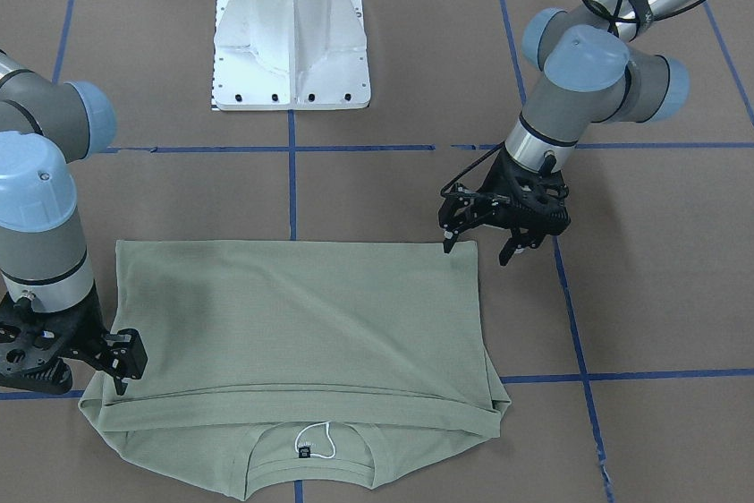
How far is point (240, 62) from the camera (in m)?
1.06
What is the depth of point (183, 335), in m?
0.84
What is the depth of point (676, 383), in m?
0.86
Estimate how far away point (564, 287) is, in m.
0.92
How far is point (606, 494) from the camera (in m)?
0.79
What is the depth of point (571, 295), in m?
0.91
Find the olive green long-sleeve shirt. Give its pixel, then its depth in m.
(360, 362), 0.840 m
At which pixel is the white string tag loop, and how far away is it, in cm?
(303, 452), 79.0 cm
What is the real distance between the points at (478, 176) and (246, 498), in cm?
61.3
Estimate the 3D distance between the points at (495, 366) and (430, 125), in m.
0.43
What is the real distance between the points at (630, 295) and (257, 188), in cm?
58.7
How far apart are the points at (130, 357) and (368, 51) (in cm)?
70.8
